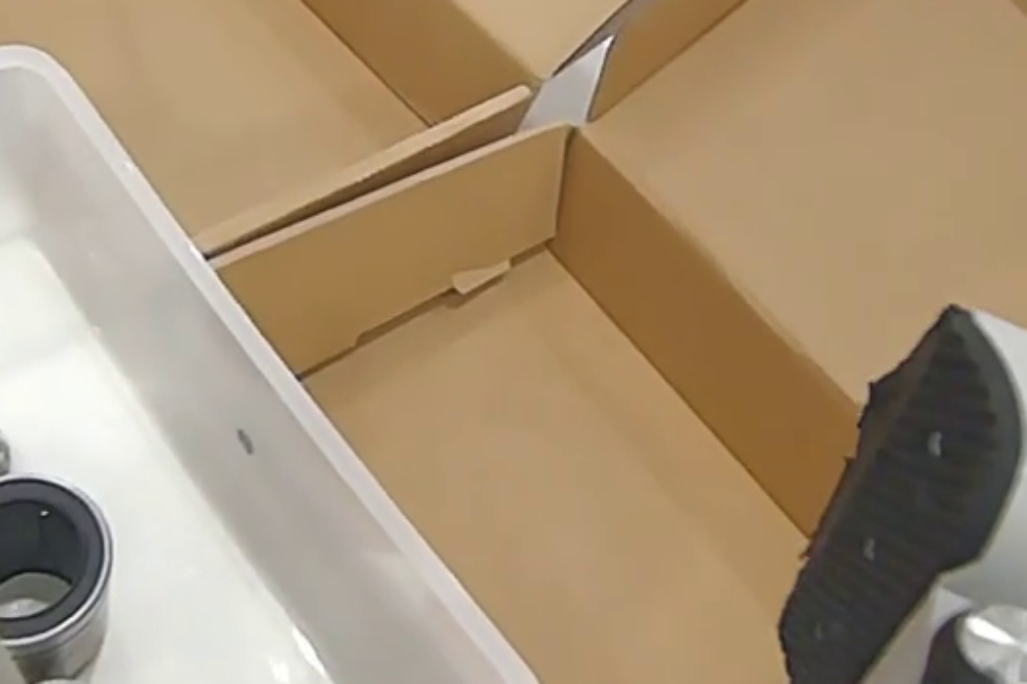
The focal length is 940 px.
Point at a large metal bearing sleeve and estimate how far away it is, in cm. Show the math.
Position in the image: (44, 539)
Endpoints: (43, 479), (43, 679)
Span in the image = 679 - 479 = 200 px
Physical span ≈ 5.8 cm
Distance = focal length · physical span / span in the image = 940 · 5.8 / 200 = 27.3 cm
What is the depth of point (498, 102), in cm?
43.4
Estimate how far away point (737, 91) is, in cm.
42.3
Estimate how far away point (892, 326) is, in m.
0.384
